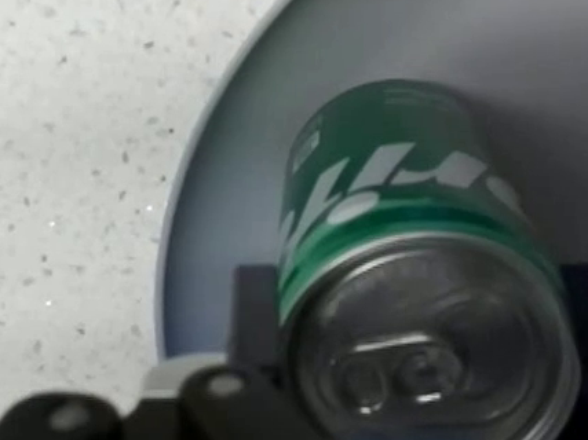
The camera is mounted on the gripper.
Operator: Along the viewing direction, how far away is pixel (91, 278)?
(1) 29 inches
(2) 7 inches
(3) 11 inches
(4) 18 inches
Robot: (3)
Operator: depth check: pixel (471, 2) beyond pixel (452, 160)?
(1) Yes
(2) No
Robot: (1)
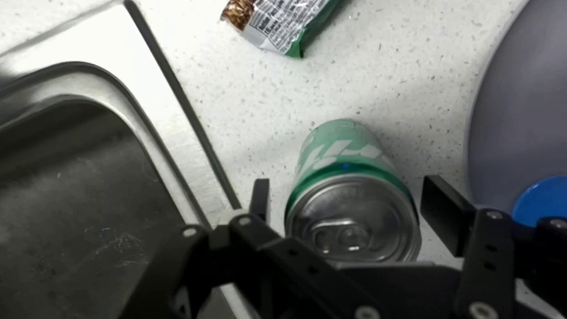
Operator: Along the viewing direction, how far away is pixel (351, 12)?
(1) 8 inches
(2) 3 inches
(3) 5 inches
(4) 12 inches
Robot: (1)
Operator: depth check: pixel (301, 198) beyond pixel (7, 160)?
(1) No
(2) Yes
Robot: (1)
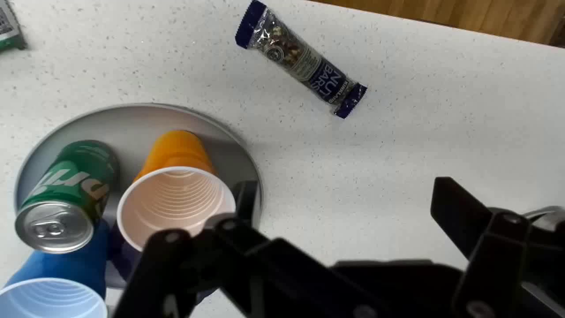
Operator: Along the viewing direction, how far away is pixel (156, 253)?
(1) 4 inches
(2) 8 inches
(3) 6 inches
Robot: (1)
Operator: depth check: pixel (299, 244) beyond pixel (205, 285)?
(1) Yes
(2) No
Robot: (1)
